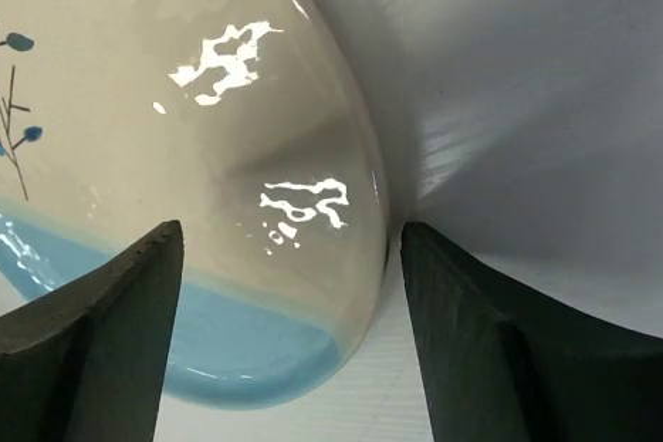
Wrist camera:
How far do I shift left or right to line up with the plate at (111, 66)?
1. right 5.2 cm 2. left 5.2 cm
2
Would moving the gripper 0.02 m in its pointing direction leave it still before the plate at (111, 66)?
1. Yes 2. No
1
